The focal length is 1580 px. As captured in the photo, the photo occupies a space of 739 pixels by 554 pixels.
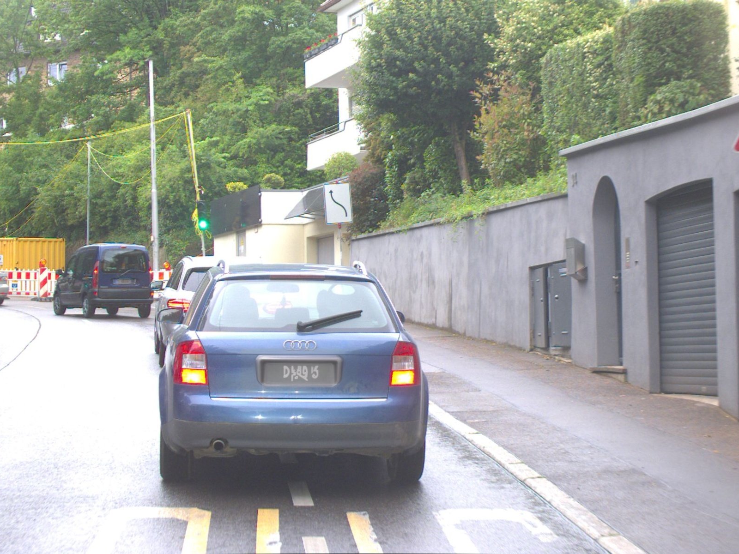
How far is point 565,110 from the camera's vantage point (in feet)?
78.8

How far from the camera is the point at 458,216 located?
26.7 meters

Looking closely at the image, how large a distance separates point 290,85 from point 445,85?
100 ft

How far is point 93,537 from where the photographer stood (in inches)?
330

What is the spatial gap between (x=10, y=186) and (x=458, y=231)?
4329 cm

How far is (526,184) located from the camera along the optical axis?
26.9 metres

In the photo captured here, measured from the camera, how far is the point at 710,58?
1998 centimetres

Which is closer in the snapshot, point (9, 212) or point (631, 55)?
point (631, 55)

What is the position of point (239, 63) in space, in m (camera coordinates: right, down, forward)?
(-5.00, -8.17, 60.77)

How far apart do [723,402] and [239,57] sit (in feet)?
157

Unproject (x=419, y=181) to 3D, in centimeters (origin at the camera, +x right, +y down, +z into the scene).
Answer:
(105, -201, 3366)

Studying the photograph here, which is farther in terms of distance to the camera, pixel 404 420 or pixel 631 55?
pixel 631 55

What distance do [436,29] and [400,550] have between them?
22843 millimetres

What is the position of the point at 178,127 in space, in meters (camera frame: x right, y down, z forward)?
(-7.34, -5.71, 60.70)

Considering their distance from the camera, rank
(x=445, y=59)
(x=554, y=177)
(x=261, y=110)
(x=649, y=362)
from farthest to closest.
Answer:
(x=261, y=110)
(x=445, y=59)
(x=554, y=177)
(x=649, y=362)

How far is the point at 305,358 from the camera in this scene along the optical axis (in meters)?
9.43

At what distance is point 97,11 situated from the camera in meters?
68.2

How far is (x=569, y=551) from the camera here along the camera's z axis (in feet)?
26.8

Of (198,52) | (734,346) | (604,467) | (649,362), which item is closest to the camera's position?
(604,467)

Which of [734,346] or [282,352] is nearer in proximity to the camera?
[282,352]

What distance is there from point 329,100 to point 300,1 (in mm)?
4690

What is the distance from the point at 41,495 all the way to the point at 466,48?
21349 millimetres

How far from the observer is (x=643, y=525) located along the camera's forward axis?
28.7 ft
